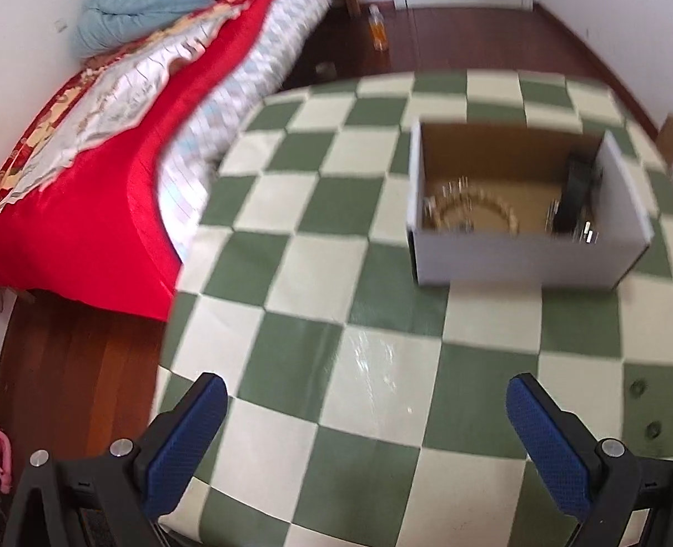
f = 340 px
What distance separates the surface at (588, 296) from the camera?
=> 21.6 centimeters
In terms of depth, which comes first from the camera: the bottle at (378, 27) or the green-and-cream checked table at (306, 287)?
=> the green-and-cream checked table
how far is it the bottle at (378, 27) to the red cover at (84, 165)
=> 139.7 centimeters
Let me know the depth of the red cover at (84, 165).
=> 43.5 centimeters
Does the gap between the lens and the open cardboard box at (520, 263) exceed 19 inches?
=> nope
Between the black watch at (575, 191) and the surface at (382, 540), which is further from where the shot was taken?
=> the black watch at (575, 191)
